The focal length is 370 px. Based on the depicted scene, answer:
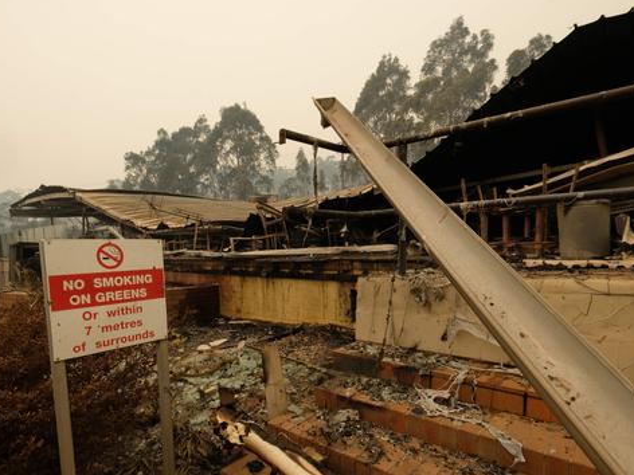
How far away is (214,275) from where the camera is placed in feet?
20.1

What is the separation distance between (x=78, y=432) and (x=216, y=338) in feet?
8.56

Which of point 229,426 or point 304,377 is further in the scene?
point 304,377

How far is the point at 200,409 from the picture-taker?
3131 millimetres

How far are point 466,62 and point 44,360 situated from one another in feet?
151

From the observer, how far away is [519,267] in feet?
8.58

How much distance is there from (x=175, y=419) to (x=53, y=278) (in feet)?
5.62

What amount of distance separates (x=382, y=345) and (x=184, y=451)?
1.59 m

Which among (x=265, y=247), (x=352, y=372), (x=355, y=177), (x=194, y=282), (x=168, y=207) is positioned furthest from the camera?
(x=355, y=177)

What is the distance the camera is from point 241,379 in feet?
11.6

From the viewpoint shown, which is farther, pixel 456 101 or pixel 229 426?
pixel 456 101

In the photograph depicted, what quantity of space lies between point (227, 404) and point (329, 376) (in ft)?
2.63

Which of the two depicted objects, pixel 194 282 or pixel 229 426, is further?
pixel 194 282

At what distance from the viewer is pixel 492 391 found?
210 cm

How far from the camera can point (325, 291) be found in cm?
447

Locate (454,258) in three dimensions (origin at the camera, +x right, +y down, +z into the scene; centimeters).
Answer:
(38, 6, 101)

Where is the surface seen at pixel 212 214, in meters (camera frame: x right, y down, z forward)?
(-4.42, -1.00, 15.40)

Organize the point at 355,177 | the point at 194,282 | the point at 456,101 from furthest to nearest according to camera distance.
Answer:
the point at 355,177 > the point at 456,101 > the point at 194,282

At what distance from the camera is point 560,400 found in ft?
2.43

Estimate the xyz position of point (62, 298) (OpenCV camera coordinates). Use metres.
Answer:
(-1.36, 0.33, 1.94)

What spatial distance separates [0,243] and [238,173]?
2846 centimetres

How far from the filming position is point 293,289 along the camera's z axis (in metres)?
4.85

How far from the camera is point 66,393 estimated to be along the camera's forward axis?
1937 mm
